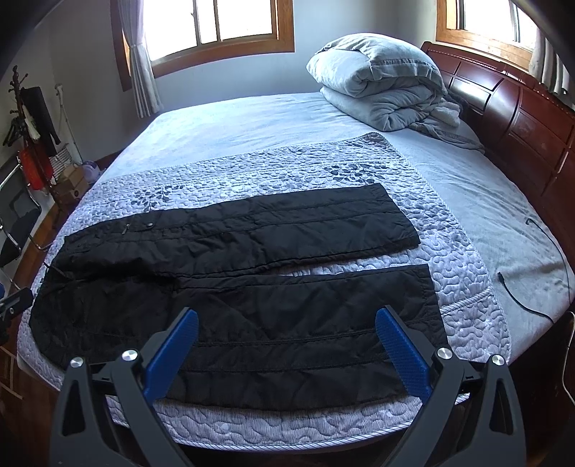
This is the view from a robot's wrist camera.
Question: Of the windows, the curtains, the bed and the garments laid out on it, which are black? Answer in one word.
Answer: Garments

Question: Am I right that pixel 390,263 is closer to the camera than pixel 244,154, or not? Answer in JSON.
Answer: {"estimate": true}

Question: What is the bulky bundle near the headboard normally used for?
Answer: Keeping warm in bed

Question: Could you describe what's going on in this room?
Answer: This is a bedroom seen from above the foot of a large bed, where black clothing is spread out flat on a patterned quilted cover. A folded duvet sits near the dark headboard, and there are wood-framed windows with pale curtains along the walls. Two black and blue gripper arms reach in from the bottom of the view.

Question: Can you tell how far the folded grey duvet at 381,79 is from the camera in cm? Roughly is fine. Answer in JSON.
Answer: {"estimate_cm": 71}

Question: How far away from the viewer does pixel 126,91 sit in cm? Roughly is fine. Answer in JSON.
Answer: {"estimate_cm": 131}

